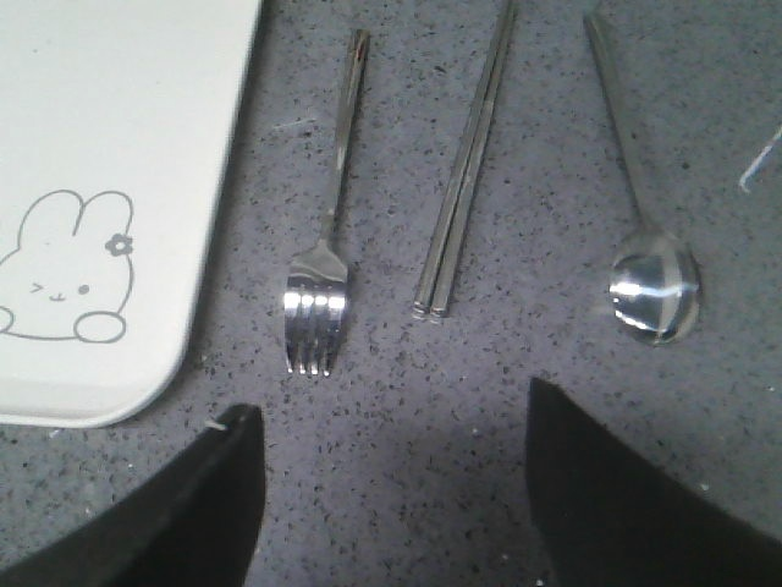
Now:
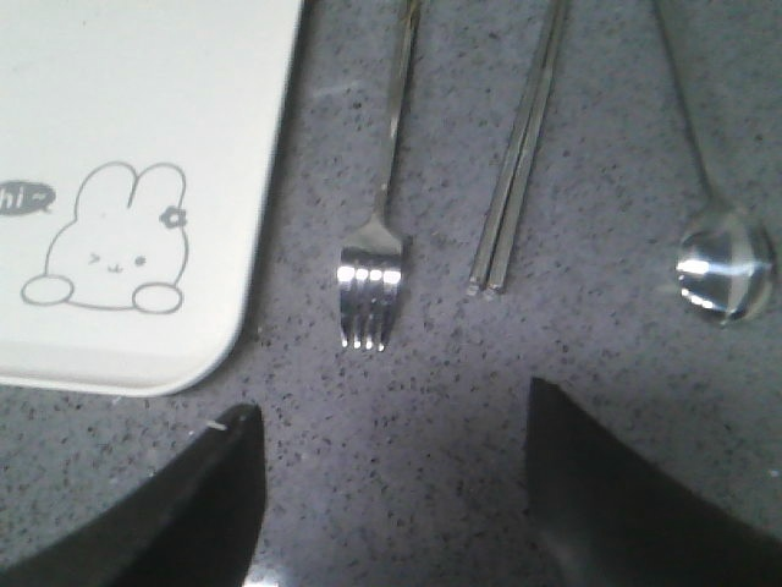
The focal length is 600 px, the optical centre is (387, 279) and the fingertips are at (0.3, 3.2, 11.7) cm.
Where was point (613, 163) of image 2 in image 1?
[551, 190]
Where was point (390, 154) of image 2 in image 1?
[338, 181]
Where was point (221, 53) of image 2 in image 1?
[173, 82]
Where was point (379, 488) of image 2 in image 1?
[322, 516]
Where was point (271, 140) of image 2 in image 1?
[221, 166]
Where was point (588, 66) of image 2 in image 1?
[528, 98]
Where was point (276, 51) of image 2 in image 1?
[228, 79]
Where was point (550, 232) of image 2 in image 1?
[491, 257]
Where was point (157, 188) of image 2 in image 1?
[103, 216]
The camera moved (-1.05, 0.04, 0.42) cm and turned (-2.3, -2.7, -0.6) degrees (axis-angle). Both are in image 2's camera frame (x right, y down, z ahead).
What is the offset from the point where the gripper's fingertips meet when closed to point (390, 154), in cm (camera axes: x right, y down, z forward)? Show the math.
In image 1: (338, 181)
Lens distortion: small
With the camera's turn undone = (338, 181) rotated by (2.3, 2.7, 0.6) degrees = (367, 156)
Parallax in x = 367 - 390 = -23 px
Pixels from centre = 367 - 387 = -20 px
Depth = (focal length · move right - pixels from centre · move ahead) / parallax = (600 · (-1.05) - (-20) · 0.42) / (-23) = (-630 - (-8.4)) / (-23) = -621.6 / (-23) = 27.0 cm
Right of the camera = (x - centre x) · depth / focal length = (390 - 387) · 27.0 / 600 = 0.1 cm
Down from the camera = (y - centre y) · depth / focal length = (154 - 279) · 27.0 / 600 = -5.6 cm
Offset = (right, down, depth) - fingertips = (0.1, -5.6, 27.0) - (0.3, 3.2, 11.7) = (-0.2, -8.8, 15.3) cm
Between the fingers? no
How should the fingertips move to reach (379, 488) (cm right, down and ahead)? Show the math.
In image 1: (322, 516)
Lens distortion: small
With the camera's turn undone = (322, 516) rotated by (2.3, 2.7, 0.6) degrees = (349, 487)
Parallax in x = 349 - 379 = -30 px
Pixels from centre = 349 - 387 = -38 px
Depth = (focal length · move right - pixels from centre · move ahead) / parallax = (600 · (-1.05) - (-38) · 0.42) / (-30) = (-630 - (-15.96)) / (-30) = -614.04 / (-30) = 20.5 cm
Right of the camera = (x - centre x) · depth / focal length = (379 - 387) · 20.5 / 600 = -0.3 cm
Down from the camera = (y - centre y) · depth / focal length = (488 - 279) · 20.5 / 600 = 7.1 cm
Offset = (right, down, depth) - fingertips = (-0.3, 7.1, 20.5) - (0.3, 3.2, 11.7) = (-0.6, 3.9, 8.8) cm
Between the fingers? no
